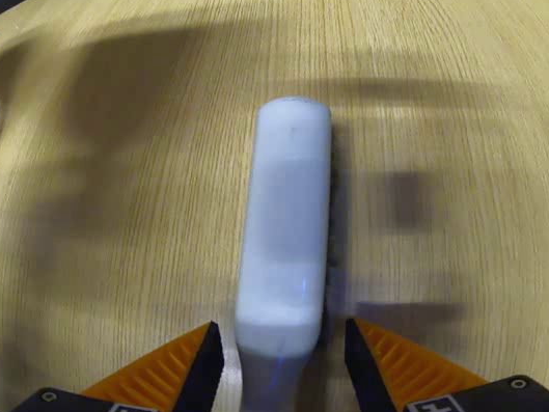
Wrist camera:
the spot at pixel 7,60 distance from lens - 33.8 cm
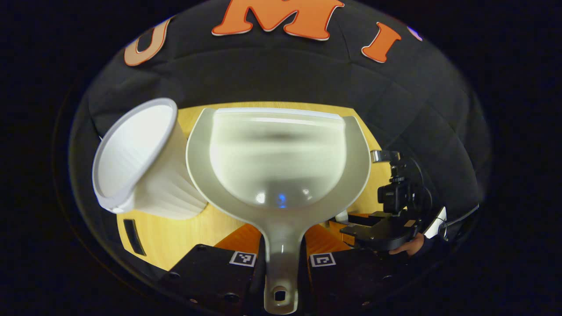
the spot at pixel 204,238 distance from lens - 28.7 cm
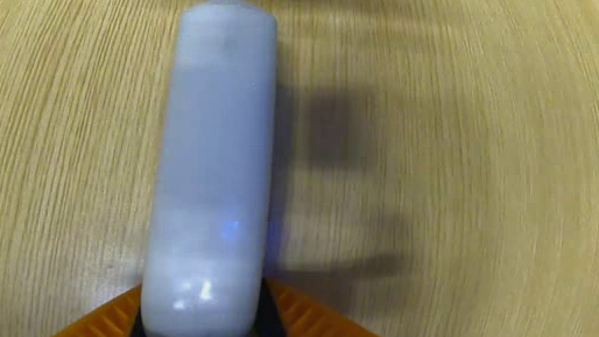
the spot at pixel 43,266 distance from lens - 13.7 cm
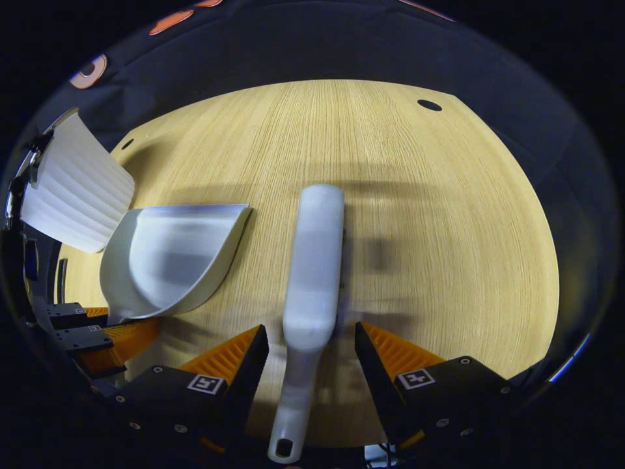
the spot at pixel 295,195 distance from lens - 23.3 cm
